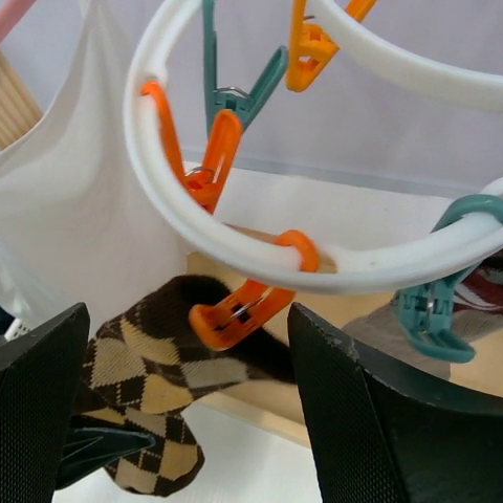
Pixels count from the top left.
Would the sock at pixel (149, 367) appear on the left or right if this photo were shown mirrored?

right

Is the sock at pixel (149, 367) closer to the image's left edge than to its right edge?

yes

